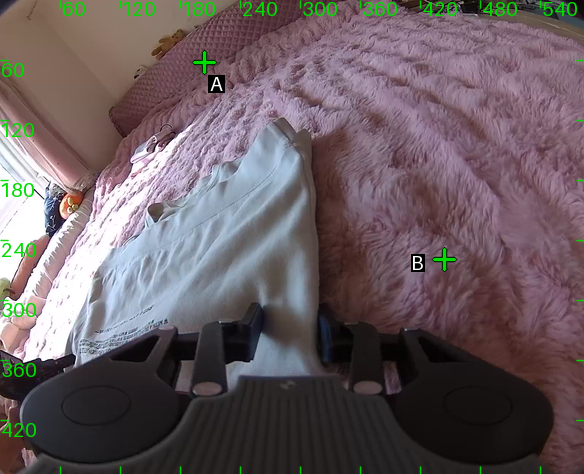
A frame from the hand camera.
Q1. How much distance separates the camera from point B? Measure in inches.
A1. 5.1 inches

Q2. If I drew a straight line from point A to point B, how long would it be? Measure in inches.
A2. 81.8 inches

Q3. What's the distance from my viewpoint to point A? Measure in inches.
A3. 62.2 inches

